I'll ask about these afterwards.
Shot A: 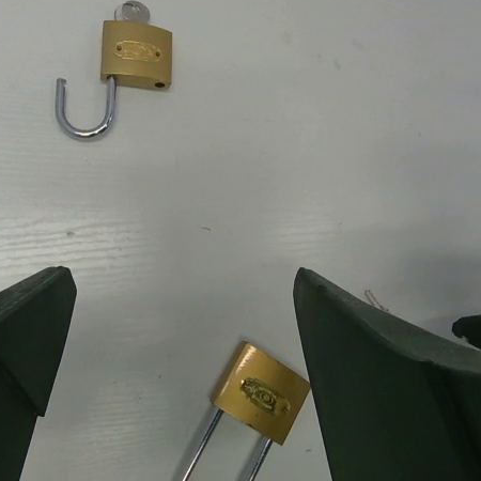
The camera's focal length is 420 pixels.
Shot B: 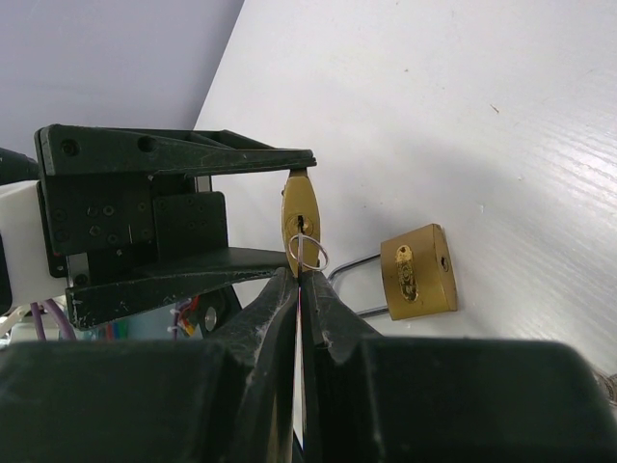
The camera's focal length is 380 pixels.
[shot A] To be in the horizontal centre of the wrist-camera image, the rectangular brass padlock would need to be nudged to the right.
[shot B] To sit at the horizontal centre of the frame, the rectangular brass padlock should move left.
